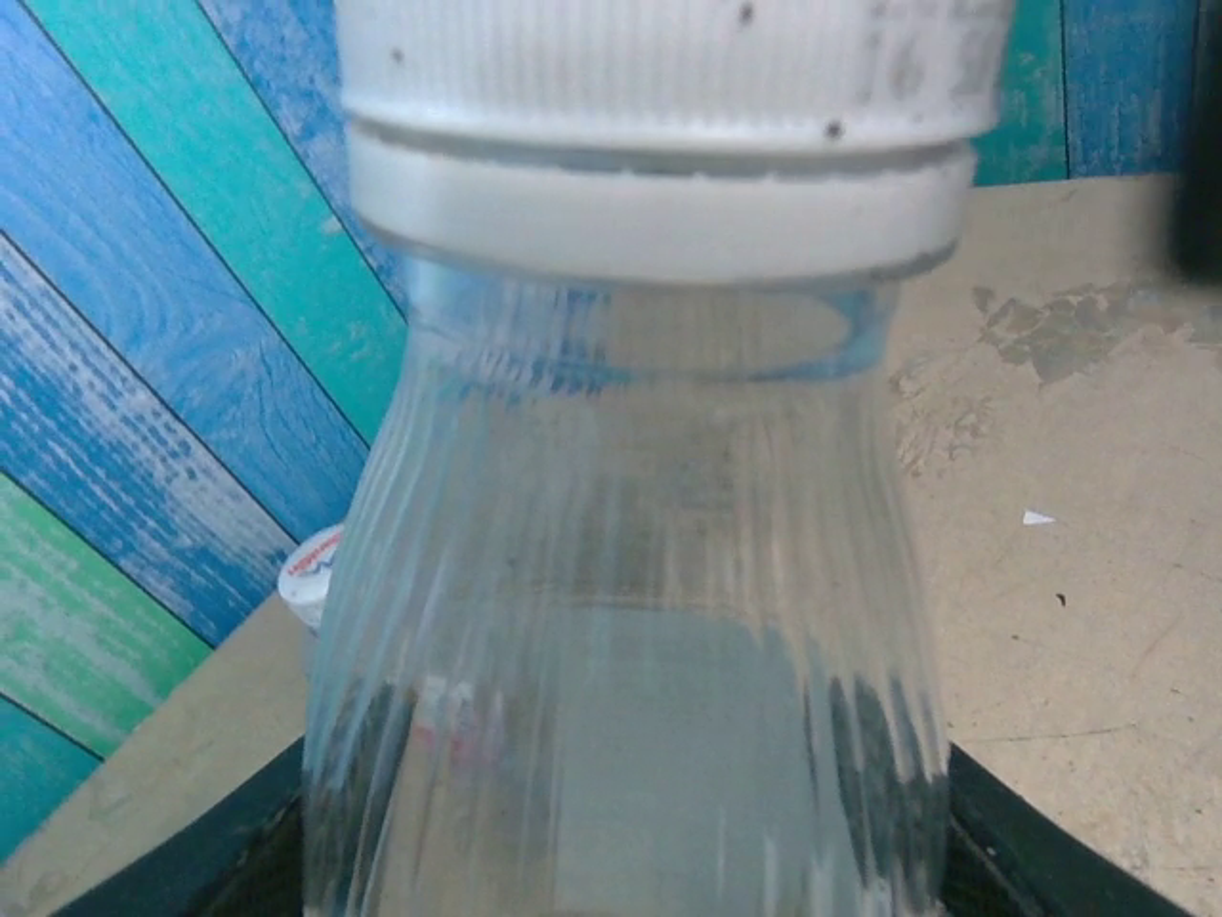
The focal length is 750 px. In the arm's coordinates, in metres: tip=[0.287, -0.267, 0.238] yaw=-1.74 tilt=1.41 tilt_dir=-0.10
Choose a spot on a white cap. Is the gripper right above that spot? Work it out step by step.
White cap: at (302, 581)
Where the gripper would land: below the picture
Offset right in the picture: about -0.121 m
Offset up in the picture: about 0.101 m
Picture right, in the arm's axes = (cos(yaw), sin(yaw)) = (cos(-1.74), sin(-1.74)) = (-0.168, -0.986)
Picture up, in the arm's axes = (-sin(yaw), cos(yaw)) = (0.986, -0.168)
Move = offset right * picture right + offset up * picture up = -0.121 * (-0.168, -0.986) + 0.101 * (0.986, -0.168) = (0.120, 0.102) m
Goal = tip + move = (0.287, -0.267) + (0.120, 0.102) = (0.407, -0.165) m
Distance to move = sqrt(0.120^2 + 0.102^2) = 0.157 m
Lined up (within 0.02 m)? 0.157 >= 0.02, so no
